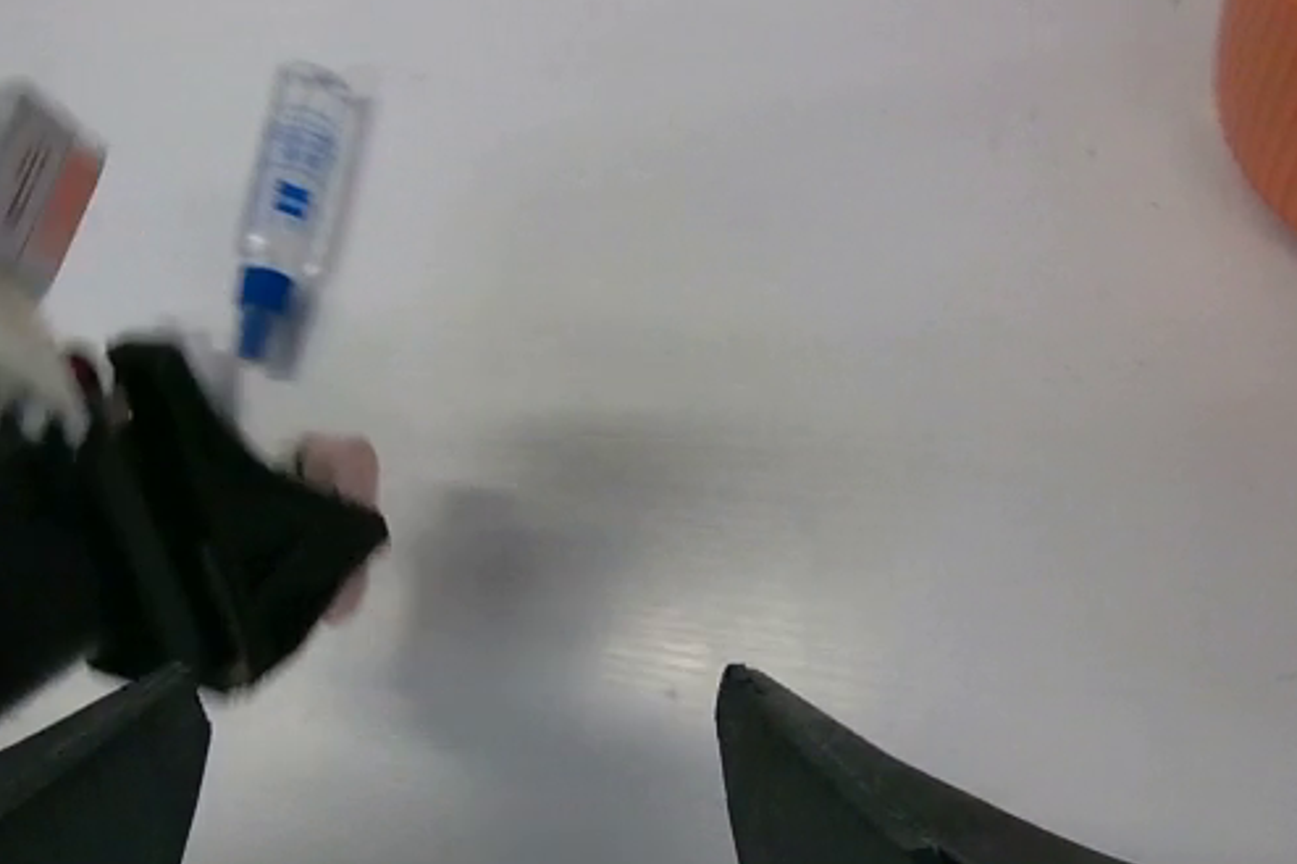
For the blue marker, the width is 38 mm.
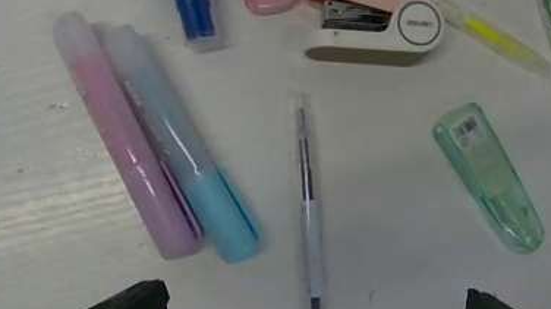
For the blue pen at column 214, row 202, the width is 21 mm.
